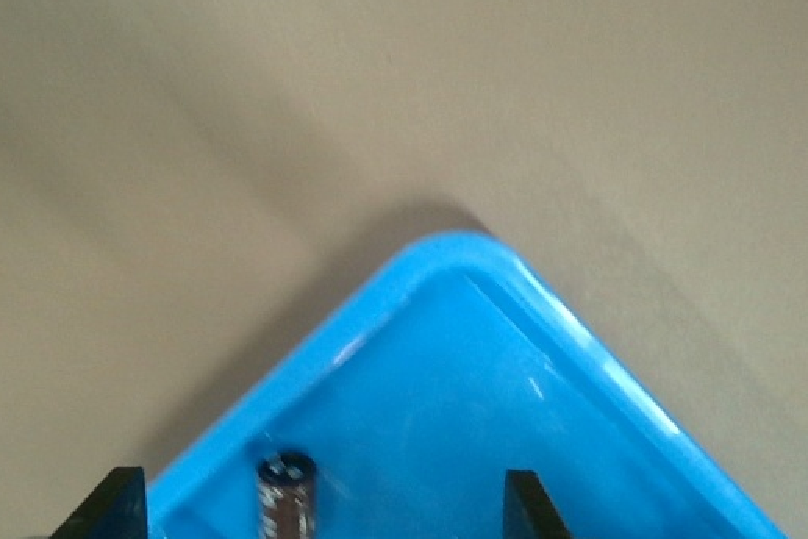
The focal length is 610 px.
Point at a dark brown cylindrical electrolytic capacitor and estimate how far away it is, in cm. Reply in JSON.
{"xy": [286, 477], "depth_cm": 29.1}
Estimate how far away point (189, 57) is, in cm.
25.6
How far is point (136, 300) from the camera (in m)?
0.288
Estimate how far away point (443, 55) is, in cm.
25.2
